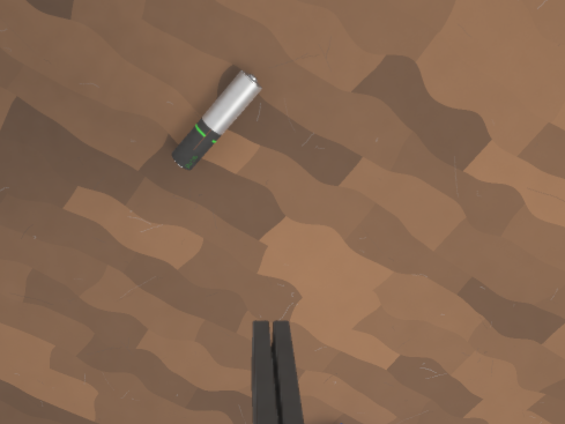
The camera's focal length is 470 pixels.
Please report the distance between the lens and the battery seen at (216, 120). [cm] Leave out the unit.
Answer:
17.8
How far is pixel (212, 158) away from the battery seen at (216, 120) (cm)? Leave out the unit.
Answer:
2.2
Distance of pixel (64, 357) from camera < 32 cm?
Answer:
Yes
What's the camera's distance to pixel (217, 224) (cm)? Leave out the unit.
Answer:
21.0
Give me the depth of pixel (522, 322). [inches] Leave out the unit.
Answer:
9.9
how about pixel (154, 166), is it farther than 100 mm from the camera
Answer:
Yes
